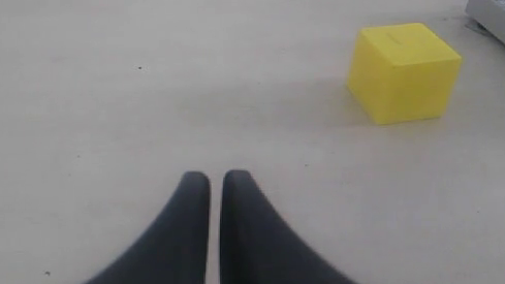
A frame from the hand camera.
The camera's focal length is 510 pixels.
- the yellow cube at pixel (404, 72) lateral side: right
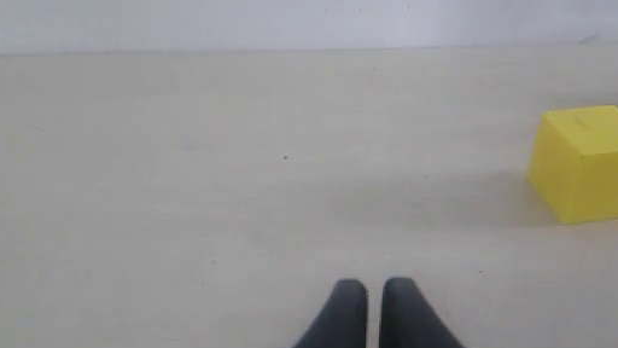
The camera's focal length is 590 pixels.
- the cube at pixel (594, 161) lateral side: right
